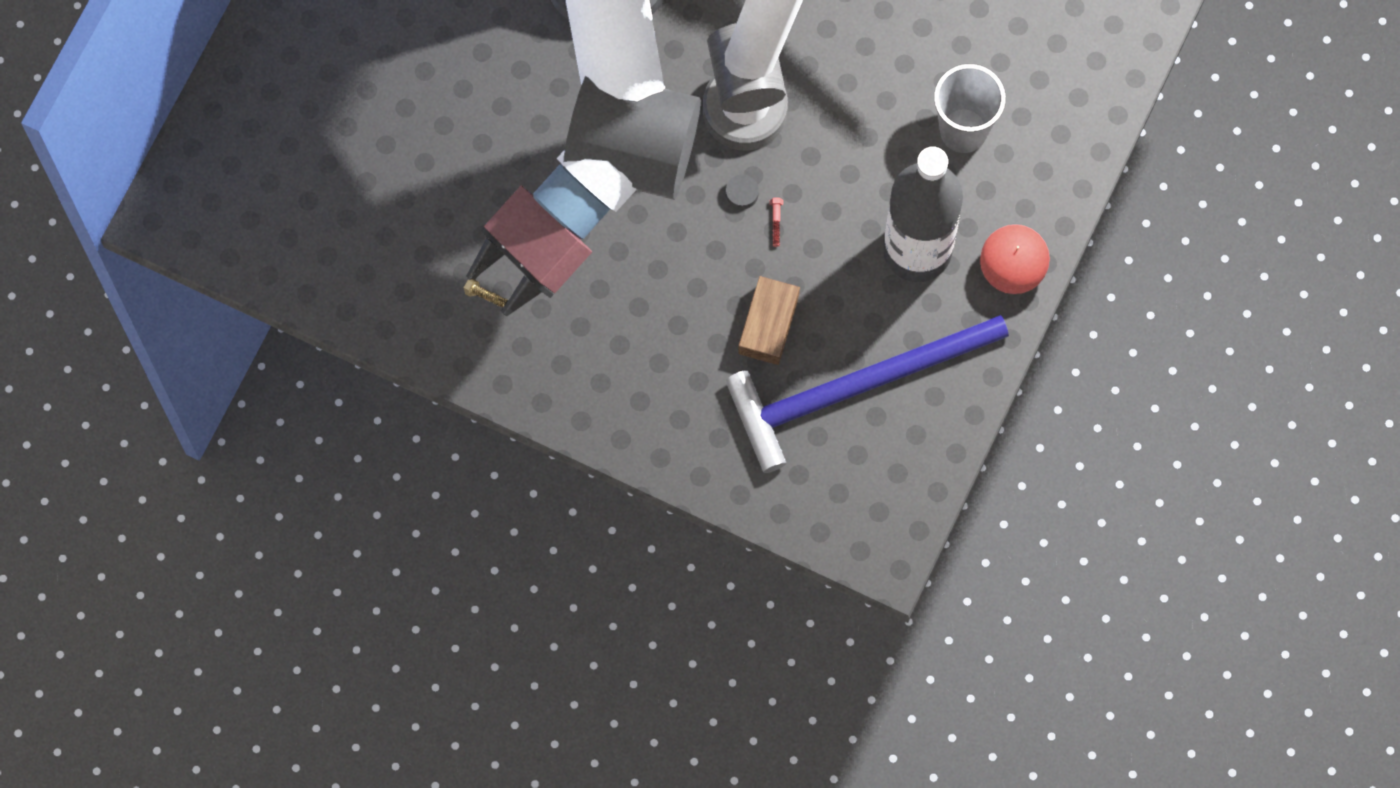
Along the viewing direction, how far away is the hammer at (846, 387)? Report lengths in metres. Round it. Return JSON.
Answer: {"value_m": 4.3}
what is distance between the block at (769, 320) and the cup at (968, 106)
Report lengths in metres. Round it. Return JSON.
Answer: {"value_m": 0.3}
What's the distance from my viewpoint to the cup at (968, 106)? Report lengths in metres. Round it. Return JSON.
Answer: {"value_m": 4.4}
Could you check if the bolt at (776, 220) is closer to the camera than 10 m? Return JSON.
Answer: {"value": true}
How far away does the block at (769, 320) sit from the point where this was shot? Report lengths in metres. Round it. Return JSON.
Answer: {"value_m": 4.3}
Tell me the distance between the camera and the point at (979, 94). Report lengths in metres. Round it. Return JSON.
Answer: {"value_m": 4.4}
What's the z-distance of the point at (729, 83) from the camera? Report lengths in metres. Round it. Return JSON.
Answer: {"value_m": 4.3}
